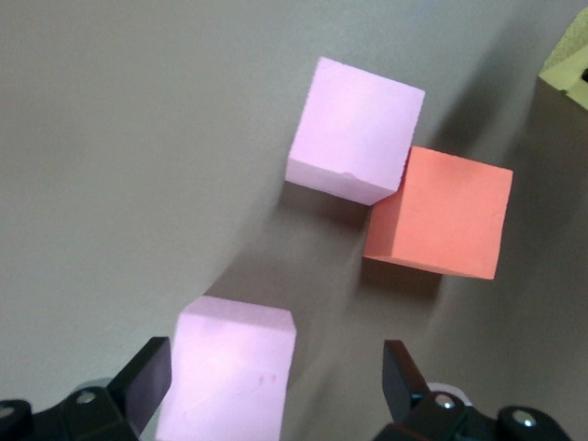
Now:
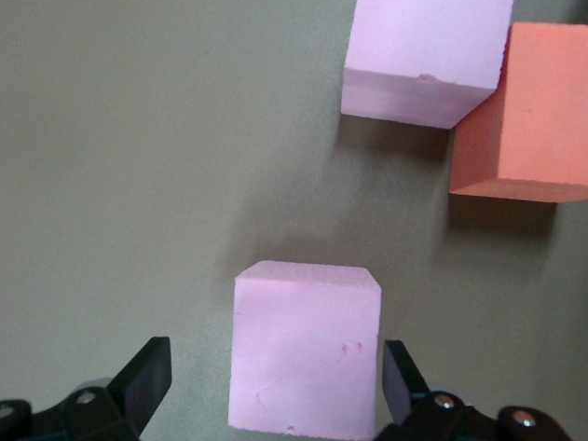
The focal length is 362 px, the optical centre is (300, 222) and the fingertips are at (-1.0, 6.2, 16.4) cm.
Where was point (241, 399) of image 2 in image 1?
[170, 416]
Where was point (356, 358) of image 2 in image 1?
[270, 387]
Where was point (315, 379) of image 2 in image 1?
[234, 403]
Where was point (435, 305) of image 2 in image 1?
[342, 347]
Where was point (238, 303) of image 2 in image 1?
[178, 334]
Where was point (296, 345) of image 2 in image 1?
[223, 373]
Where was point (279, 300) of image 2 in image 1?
[213, 334]
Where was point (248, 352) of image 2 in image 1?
[181, 376]
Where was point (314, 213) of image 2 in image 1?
[252, 260]
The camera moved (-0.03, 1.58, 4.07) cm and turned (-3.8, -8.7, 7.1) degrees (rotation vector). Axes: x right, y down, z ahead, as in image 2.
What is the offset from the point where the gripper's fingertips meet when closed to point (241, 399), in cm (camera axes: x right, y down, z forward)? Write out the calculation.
Match in image 1: (170, 416)
Lens distortion: small, but the parallax is too slight for a reliable depth
Estimated depth ≈ 14.8 cm
Right of the camera = (x − centre x) × depth ÷ focal length = (241 − 300) × 14.8 ÷ 362 = -2.4 cm
Down from the camera = (y − centre y) × depth ÷ focal length = (399 − 222) × 14.8 ÷ 362 = 7.2 cm
Offset = (right, down, depth) − fingertips = (-2.4, 7.2, 14.8) − (-1.0, 6.2, 16.4) = (-1.4, 1.0, -1.6) cm
Would the fingertips close on that exact spot? yes
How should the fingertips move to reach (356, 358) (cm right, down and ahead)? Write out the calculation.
Match in image 1: (270, 387)
Lens distortion: small, but the parallax is too slight for a reliable depth
Estimated depth ≈ 14.5 cm
Right of the camera = (x − centre x) × depth ÷ focal length = (356 − 300) × 14.5 ÷ 362 = 2.2 cm
Down from the camera = (y − centre y) × depth ÷ focal length = (358 − 222) × 14.5 ÷ 362 = 5.4 cm
Offset = (right, down, depth) − fingertips = (2.2, 5.4, 14.5) − (-1.0, 6.2, 16.4) = (3.2, -0.8, -1.9) cm
Would the fingertips close on that exact spot? maybe
